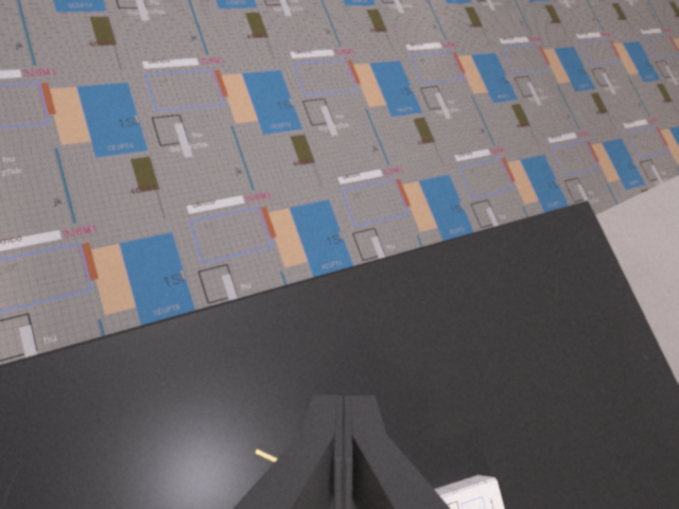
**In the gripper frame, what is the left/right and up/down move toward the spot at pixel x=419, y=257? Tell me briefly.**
4.9cm to the right and 3.0cm up.

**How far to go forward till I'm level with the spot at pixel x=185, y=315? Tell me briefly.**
8.8cm ahead.

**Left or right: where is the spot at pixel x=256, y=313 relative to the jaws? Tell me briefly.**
Left.

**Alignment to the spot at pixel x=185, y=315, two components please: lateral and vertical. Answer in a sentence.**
Move 8.3cm to the left and 1.1cm up to align with the spot at pixel x=185, y=315.

